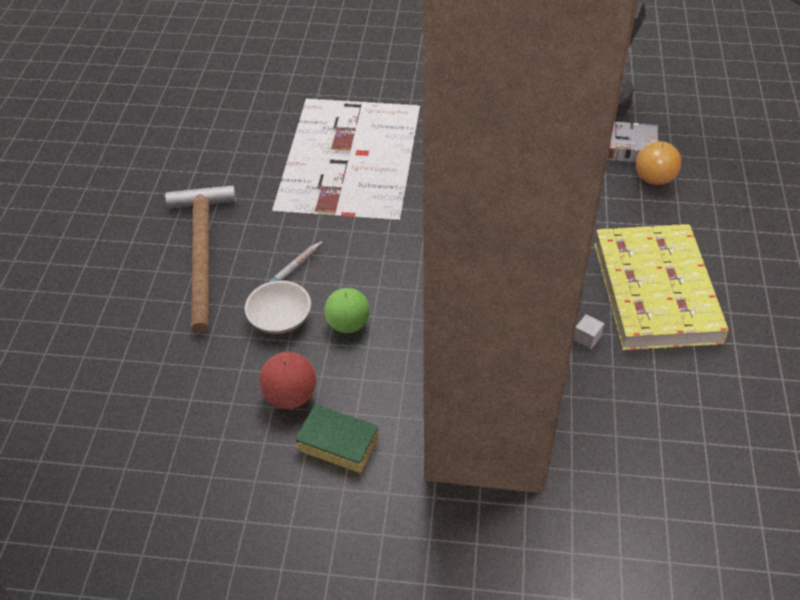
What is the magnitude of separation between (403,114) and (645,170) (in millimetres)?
446

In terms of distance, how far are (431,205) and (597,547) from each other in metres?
0.534

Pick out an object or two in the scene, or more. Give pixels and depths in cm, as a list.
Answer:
- sponge (337, 438): 122.5 cm
- box (630, 140): 160.3 cm

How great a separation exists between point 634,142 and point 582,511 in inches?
27.44

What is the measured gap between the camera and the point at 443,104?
29.96 inches

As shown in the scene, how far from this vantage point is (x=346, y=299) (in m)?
1.340

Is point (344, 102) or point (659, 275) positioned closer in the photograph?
point (659, 275)

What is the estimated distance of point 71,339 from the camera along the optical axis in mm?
1380

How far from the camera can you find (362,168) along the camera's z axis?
1.612m

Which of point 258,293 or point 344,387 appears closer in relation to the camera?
point 344,387

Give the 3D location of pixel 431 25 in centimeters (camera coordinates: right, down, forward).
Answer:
(2.4, -20.6, 70.7)

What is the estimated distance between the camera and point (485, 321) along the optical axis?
95.9 centimetres

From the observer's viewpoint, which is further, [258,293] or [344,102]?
[344,102]

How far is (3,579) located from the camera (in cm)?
113.8

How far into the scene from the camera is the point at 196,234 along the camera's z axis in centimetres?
148.2

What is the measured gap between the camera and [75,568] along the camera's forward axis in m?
1.145

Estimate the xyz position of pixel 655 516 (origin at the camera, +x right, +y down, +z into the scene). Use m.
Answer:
(0.318, 0.269, 1.175)
